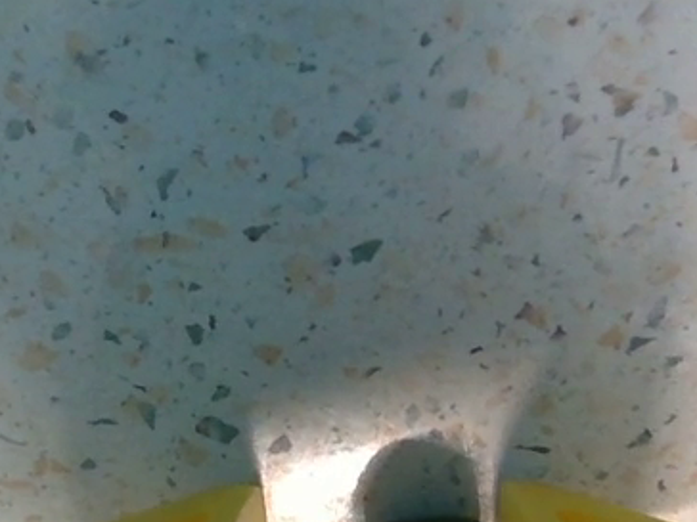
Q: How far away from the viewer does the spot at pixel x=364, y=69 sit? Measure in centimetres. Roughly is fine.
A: Estimated at 7 cm.
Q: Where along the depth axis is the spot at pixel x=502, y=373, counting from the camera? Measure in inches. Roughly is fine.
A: The spot at pixel x=502, y=373 sits about 3 in away.
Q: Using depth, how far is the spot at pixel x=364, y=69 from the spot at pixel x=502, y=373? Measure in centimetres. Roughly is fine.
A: Roughly 4 cm in a straight line.
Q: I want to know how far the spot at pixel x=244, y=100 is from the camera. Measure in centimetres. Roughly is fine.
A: I'd say 8 cm.
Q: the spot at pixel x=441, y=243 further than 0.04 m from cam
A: yes
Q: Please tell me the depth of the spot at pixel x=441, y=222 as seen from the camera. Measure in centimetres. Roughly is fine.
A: Depth: 8 cm.
